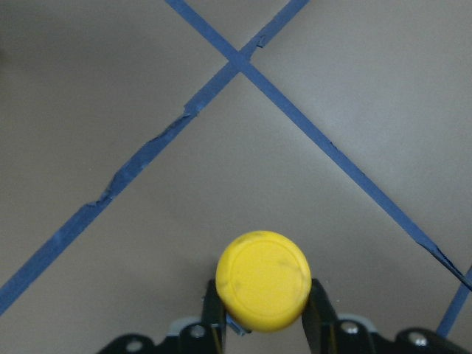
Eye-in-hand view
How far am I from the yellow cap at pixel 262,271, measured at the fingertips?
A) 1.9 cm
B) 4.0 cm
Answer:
A) 1.9 cm
